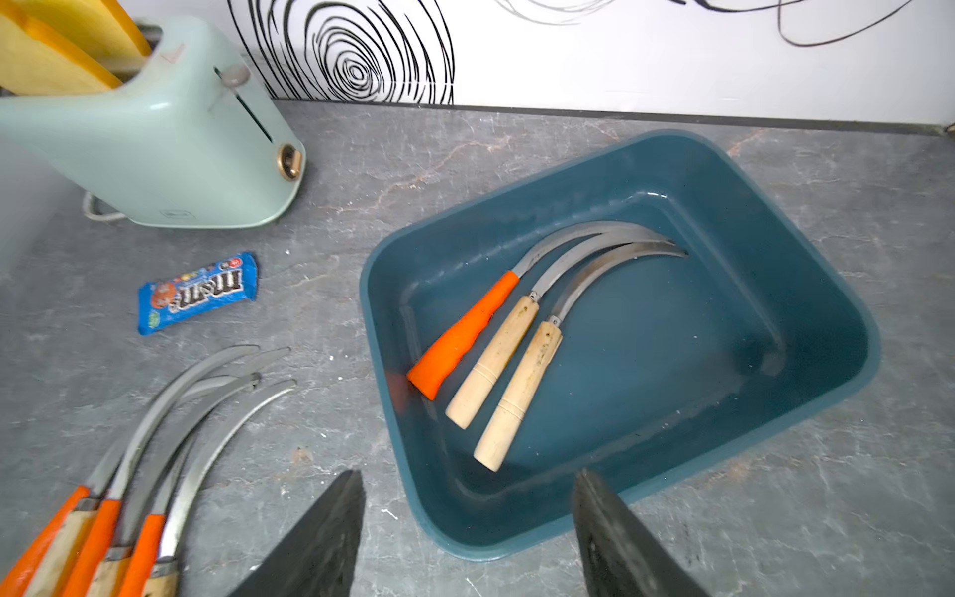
Operator: Give the depth of the storage box relative to the camera. Report lengths in centimeters. No need to be exact.
Robot: The depth is 30 centimeters.
Operator: What does the storage box measure across (centimeters)? No need to be exact.
Robot: That'd be about 35 centimeters.
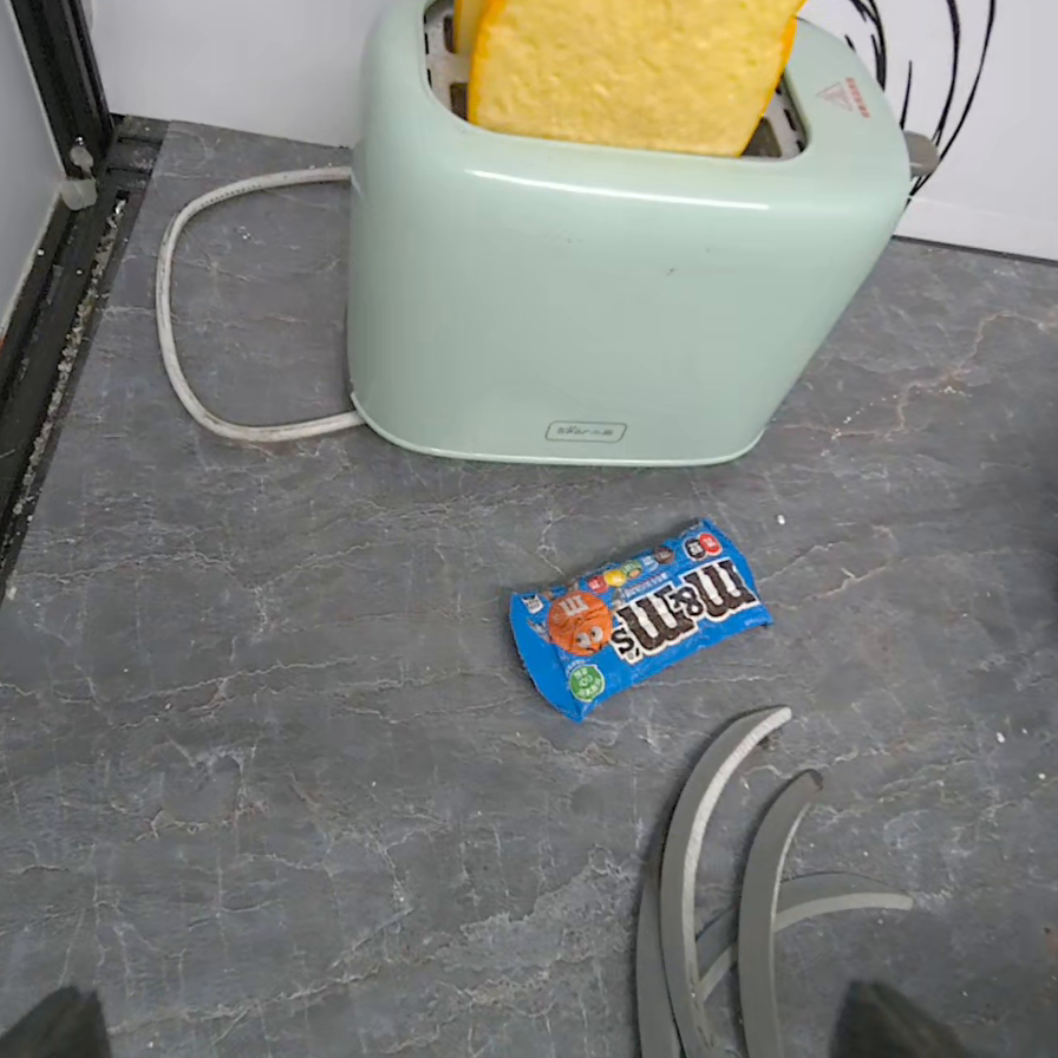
Operator: Give the depth of the candy packet relative to the camera. Report lengths in centimeters. No need to be exact.
Robot: The depth is 37 centimeters.
Operator: What does the candy packet measure across (centimeters)? No need to be exact.
Robot: That'd be about 5 centimeters.
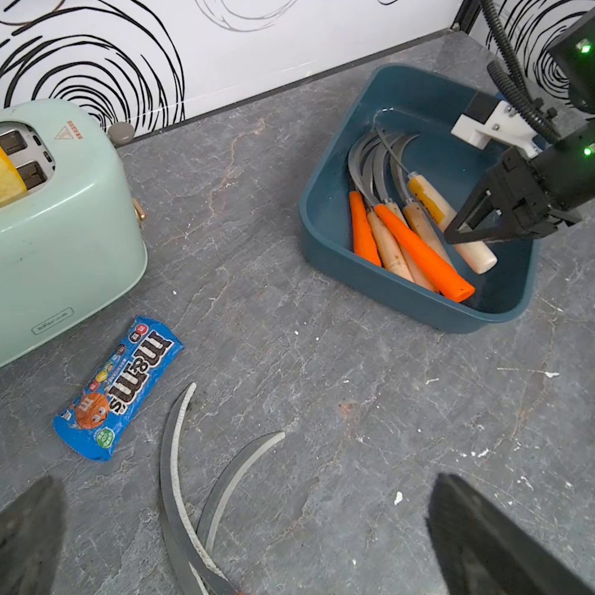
Operator: Give the depth of the storage box relative to the camera. Report lengths in centimeters. No need to be exact.
Robot: The depth is 41 centimeters.
Operator: What does the candy pack measure across (centimeters)? No need to be exact.
Robot: That'd be about 5 centimeters.
